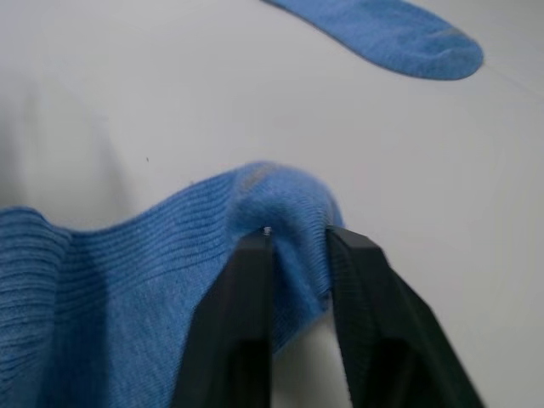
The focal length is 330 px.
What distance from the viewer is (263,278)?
69 mm

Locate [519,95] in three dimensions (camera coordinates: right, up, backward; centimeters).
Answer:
(14.9, 6.5, -19.7)

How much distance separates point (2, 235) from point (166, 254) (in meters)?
0.05

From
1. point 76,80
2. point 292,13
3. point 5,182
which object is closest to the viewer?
point 5,182

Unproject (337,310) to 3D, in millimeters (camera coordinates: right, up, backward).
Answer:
(16, -26, -80)

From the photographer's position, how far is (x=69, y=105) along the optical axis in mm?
184

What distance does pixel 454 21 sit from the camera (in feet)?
0.84

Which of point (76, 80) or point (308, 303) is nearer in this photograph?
point (308, 303)

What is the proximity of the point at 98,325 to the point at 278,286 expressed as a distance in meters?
0.06

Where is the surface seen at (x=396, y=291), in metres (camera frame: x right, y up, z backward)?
(0.025, -0.018, -0.066)

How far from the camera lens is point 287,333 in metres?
0.09

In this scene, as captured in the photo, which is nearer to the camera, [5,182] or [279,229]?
[279,229]

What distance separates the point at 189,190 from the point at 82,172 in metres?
0.06

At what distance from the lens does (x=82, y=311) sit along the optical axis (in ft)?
0.34

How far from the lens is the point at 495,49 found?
0.23 m

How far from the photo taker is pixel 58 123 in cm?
17.5

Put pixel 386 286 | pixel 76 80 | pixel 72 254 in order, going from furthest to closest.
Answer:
pixel 76 80 > pixel 72 254 > pixel 386 286

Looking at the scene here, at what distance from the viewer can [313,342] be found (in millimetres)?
94

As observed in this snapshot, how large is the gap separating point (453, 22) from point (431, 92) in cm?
10.5

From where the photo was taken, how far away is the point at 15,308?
3.34 inches

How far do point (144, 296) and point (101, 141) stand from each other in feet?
0.31

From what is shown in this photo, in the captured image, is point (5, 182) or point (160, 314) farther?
point (5, 182)

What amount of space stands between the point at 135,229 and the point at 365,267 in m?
0.09
